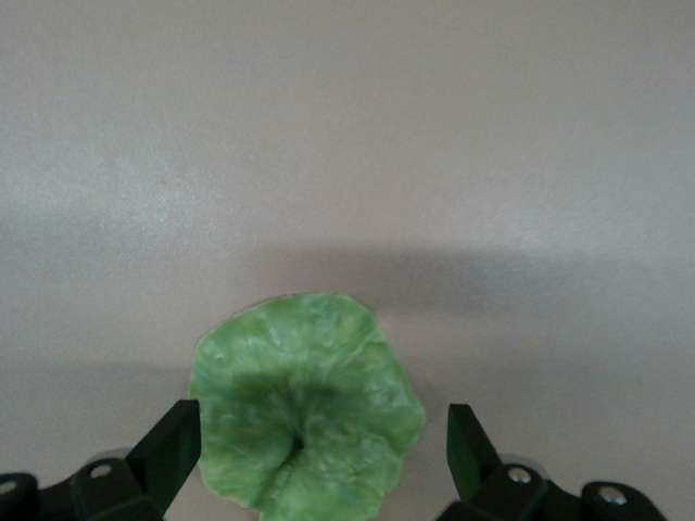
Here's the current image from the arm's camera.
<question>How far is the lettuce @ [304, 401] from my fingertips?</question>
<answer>Approx. 3.6 cm.</answer>
